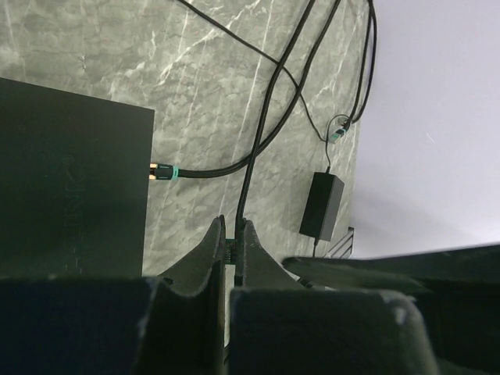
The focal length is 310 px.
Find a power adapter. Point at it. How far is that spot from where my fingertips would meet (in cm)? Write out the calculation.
Where the fingertips would meet: at (236, 225), depth ≈ 14.9 cm
Power adapter: at (326, 187), depth ≈ 48.7 cm
Ahead = object depth - fingertip depth = 48.7 - 14.9 = 33.8 cm
Right of the fingertips ≈ 13.0 cm
Down from the fingertips ≈ -2.1 cm
Straight-line distance = sqrt(ahead^2 + right^2 + down^2) = sqrt(33.8^2 + 13.0^2 + (-2.1)^2) = 36.3 cm
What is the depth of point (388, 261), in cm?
15.7
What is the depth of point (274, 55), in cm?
35.3
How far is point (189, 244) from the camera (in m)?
0.29
